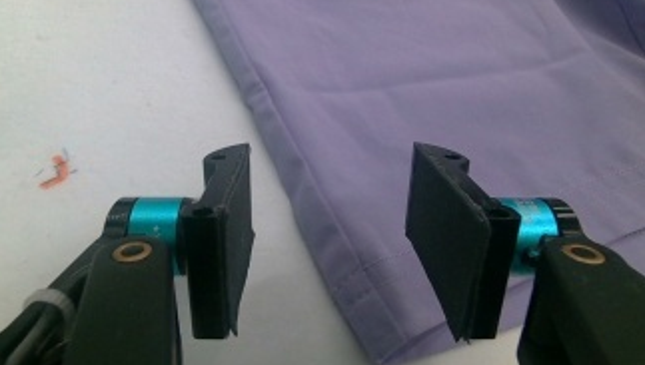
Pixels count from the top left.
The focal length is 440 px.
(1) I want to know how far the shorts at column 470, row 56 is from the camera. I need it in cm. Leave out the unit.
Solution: 19.5
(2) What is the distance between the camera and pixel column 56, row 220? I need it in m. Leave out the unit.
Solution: 0.111
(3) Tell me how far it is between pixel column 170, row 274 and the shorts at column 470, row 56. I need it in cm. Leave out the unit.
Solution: 17.2
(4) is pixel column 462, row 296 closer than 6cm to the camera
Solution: No
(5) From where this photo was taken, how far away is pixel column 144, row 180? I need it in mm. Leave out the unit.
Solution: 123
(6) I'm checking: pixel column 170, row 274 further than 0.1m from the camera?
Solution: No
